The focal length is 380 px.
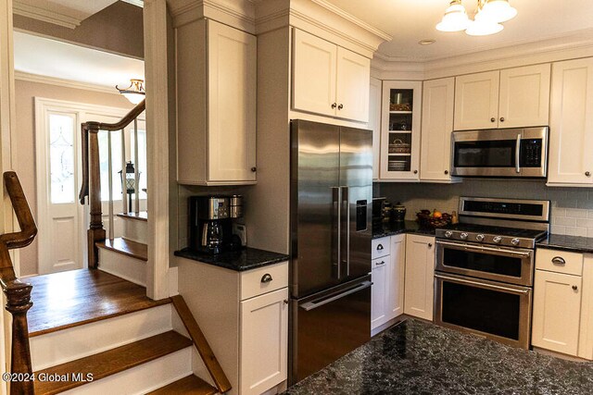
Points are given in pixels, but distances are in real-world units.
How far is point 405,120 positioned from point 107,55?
314cm

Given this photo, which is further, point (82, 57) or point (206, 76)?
point (82, 57)

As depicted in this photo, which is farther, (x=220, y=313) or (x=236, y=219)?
(x=236, y=219)

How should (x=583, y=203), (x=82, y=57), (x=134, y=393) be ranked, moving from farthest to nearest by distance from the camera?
(x=82, y=57)
(x=583, y=203)
(x=134, y=393)

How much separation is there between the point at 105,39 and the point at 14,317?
2.43 metres

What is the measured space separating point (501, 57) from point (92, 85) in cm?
500

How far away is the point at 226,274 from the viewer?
7.42 feet

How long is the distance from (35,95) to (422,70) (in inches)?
182

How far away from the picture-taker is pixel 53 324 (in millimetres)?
2078

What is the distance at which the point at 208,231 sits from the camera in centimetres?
254

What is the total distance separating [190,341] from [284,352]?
2.00ft

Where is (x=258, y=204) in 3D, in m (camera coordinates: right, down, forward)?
(-0.27, 0.05, 2.64)

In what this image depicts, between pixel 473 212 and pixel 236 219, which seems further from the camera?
pixel 473 212

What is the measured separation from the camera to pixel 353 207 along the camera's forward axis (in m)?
2.87

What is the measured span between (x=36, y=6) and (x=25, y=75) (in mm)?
2453

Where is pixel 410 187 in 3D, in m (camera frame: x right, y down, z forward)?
(1.31, -0.12, 4.38)

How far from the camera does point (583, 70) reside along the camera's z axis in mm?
3045

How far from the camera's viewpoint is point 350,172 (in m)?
2.85

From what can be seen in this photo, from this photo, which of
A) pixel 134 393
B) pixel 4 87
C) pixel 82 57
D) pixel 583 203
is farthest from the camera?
pixel 82 57

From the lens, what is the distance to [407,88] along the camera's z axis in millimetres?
3852

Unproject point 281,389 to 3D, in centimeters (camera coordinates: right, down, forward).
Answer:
(-10, 127, 251)

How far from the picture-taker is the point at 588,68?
3021mm

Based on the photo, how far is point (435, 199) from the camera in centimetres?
418
